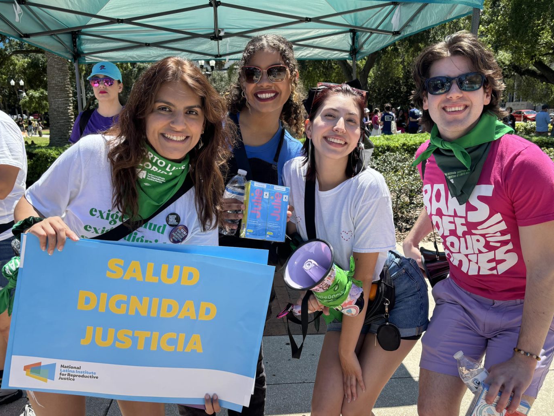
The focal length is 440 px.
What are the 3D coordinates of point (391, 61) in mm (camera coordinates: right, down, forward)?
(5867, -7477, 22446)

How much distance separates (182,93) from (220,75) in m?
27.7

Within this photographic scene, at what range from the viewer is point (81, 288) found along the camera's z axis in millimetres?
1720

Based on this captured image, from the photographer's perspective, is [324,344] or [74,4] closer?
[324,344]

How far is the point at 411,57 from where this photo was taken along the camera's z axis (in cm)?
2078

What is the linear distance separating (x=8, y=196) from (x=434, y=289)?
8.92 feet

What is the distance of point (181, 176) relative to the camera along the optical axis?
2131 millimetres

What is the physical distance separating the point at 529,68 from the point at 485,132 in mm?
35246

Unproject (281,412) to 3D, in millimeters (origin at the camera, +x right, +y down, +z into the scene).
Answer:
(27, 1381, 2967)

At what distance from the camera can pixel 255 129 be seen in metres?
2.79

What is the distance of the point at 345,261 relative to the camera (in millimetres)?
2230

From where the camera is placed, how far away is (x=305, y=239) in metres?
2.31

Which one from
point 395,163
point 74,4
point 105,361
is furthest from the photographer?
point 395,163

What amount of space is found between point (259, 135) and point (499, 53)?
106 feet

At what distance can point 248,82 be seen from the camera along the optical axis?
2.76m

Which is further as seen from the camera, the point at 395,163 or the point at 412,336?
the point at 395,163

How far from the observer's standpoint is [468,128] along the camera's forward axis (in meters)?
2.13

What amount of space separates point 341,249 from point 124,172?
1.11m

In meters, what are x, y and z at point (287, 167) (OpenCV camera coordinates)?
(0.06, -0.23, 2.49)

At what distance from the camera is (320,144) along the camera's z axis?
2.22m

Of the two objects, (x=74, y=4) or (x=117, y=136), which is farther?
(x=74, y=4)

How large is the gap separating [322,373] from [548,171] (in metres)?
1.43

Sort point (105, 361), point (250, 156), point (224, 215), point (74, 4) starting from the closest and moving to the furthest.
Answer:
point (105, 361) < point (224, 215) < point (250, 156) < point (74, 4)
